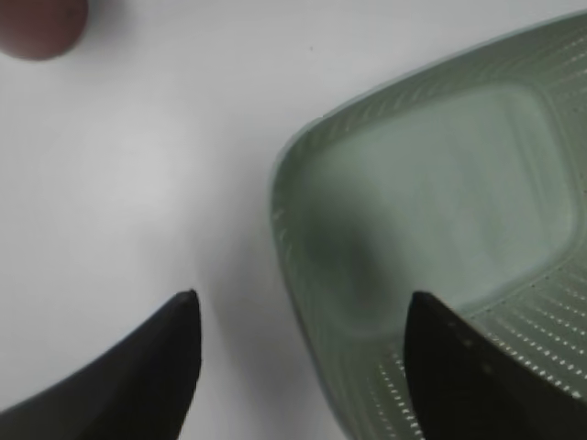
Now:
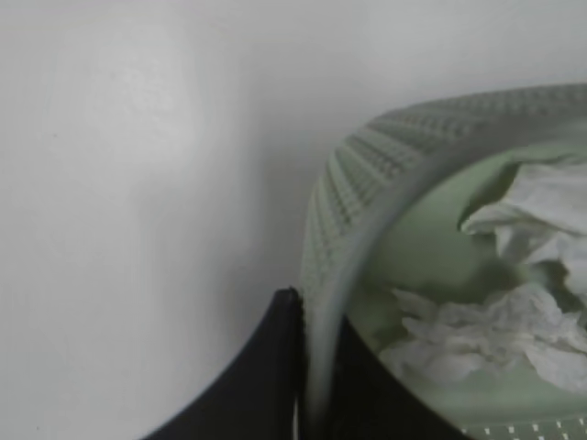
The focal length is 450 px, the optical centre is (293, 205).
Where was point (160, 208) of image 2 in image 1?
[187, 258]
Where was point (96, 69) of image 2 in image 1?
[112, 148]
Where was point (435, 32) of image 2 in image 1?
[394, 55]
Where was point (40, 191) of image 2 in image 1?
[80, 265]
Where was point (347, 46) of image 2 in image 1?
[321, 82]
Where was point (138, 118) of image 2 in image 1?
[155, 182]
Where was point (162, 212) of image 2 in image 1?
[191, 261]
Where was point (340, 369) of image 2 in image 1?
on the gripper
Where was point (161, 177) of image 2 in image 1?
[184, 230]
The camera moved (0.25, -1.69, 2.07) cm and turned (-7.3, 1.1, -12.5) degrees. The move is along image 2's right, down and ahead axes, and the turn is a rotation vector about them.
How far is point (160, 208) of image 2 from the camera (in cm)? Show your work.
In image 1: (187, 258)
Lens distortion: small
Without the rotation = (187, 258) rotated by (7.3, -1.1, 12.5) degrees = (176, 176)
Disparity in y = 176 - 208 = -32 px
Pixels from centre = 176 - 205 = -29 px
Depth = (focal length · move down - pixels from centre · move ahead) / disparity = (450 · (-1.69) - (-29) · 2.07) / (-32) = (-760.5 - (-60.03)) / (-32) = -700.47 / (-32) = 21.9 cm
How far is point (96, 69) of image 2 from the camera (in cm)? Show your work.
In image 1: (112, 148)
Lens distortion: small
Without the rotation = (112, 148) rotated by (7.3, -1.1, 12.5) degrees = (120, 47)
Disparity in x = 120 - 96 = 24 px
Pixels from centre = 120 - 293 = -173 px
Depth = (focal length · move right - pixels from centre · move ahead) / disparity = (450 · 0.25 - (-173) · 2.07) / 24 = (112.5 - (-358.11)) / 24 = 470.61 / 24 = 19.6 cm
